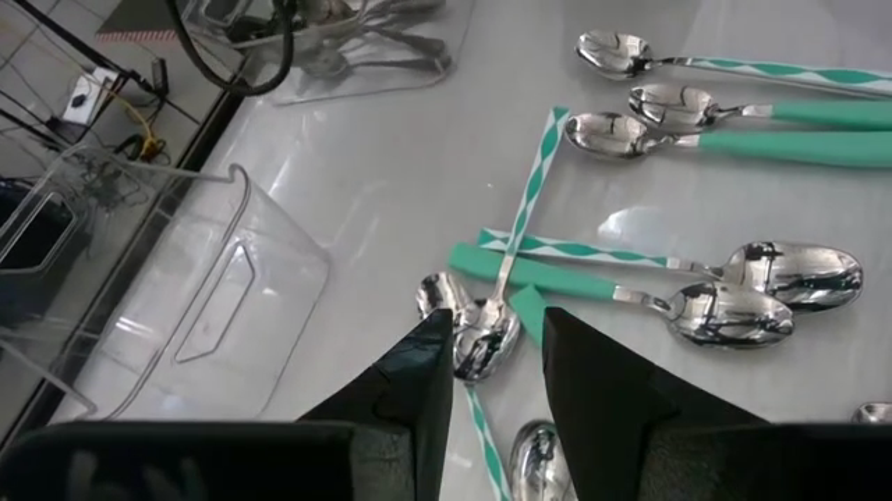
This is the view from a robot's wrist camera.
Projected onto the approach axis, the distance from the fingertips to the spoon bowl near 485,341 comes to 14.2 cm.
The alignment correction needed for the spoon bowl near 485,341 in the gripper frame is 1.1 cm to the right and 8.8 cm down.
